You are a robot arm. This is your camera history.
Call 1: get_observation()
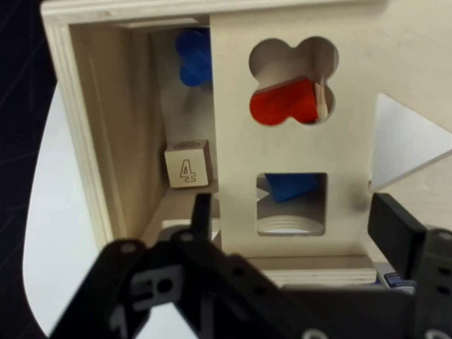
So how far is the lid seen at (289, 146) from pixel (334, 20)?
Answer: 57 mm
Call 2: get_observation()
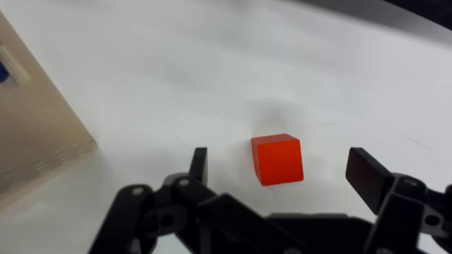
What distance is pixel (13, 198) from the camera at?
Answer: 192 mm
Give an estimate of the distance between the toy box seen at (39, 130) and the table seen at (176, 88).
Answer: 103 mm
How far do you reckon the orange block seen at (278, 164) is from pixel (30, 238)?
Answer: 195 mm
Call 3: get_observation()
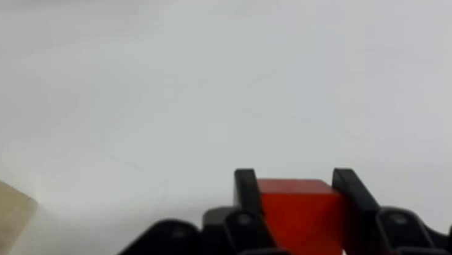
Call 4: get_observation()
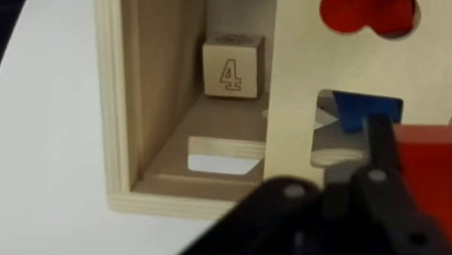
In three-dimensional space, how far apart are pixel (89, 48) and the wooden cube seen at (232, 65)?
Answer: 102 mm
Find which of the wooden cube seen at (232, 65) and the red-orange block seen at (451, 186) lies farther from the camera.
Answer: the wooden cube
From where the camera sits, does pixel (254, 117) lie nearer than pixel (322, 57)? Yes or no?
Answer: no
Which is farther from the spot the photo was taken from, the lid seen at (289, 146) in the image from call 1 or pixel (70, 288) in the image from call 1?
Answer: pixel (70, 288) in the image from call 1
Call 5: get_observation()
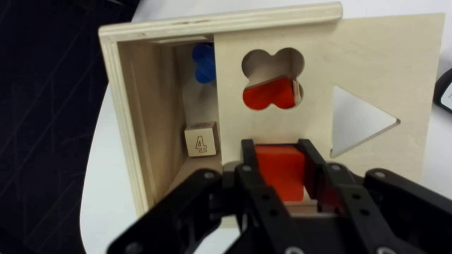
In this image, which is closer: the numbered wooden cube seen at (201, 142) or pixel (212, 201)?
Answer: pixel (212, 201)
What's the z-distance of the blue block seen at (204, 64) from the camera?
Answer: 239 mm
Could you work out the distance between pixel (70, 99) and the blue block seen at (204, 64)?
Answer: 1075 mm
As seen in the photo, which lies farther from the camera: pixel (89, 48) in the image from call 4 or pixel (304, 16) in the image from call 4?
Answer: pixel (89, 48) in the image from call 4
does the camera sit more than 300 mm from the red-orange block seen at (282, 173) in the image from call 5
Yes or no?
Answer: no
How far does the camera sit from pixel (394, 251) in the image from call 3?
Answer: 107 mm
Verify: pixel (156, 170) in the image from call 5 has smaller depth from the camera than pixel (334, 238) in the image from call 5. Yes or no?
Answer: no
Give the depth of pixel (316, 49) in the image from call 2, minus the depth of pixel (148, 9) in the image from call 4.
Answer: -47 mm
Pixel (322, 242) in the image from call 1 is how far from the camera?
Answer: 182 mm
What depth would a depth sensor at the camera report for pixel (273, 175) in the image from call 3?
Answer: 310 mm
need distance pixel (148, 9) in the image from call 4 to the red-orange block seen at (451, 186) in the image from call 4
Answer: 147 mm
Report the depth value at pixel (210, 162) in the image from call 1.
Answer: 291 mm
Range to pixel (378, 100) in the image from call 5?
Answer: 166 mm
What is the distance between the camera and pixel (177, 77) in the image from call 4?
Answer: 292 mm
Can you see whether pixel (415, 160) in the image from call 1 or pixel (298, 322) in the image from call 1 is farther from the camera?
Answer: pixel (415, 160) in the image from call 1
